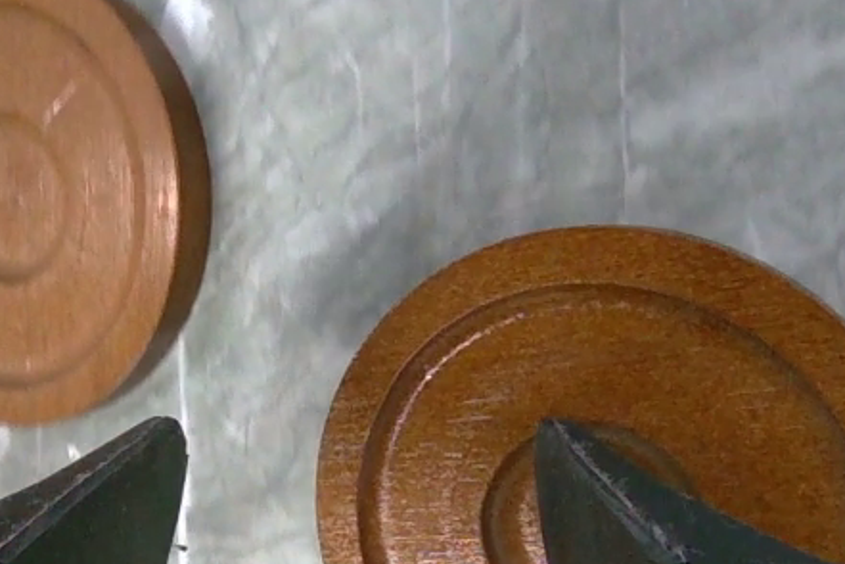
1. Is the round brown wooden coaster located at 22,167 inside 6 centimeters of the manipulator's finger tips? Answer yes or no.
no
